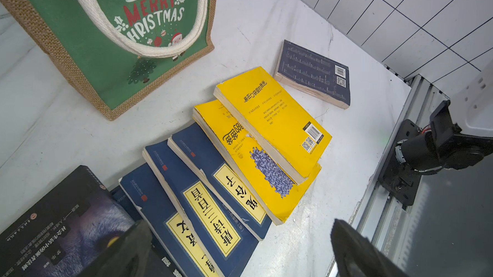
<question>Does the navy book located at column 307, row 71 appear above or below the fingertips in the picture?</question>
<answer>above</answer>
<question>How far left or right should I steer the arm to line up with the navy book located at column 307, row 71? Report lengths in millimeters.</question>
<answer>right by 167 millimeters</answer>
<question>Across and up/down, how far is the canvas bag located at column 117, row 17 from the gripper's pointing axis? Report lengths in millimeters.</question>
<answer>left by 134 millimeters, then up by 93 millimeters</answer>
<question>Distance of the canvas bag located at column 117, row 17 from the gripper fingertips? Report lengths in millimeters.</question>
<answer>240 millimeters</answer>
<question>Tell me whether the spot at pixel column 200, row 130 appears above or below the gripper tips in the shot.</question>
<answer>above</answer>
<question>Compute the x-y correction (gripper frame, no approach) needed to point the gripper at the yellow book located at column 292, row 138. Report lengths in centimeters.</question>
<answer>right by 9.8 centimeters, then down by 8.1 centimeters</answer>
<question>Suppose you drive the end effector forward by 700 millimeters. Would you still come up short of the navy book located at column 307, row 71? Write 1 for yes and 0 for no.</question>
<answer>0</answer>
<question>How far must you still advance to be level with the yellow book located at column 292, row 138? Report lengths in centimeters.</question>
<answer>21.7 centimeters</answer>
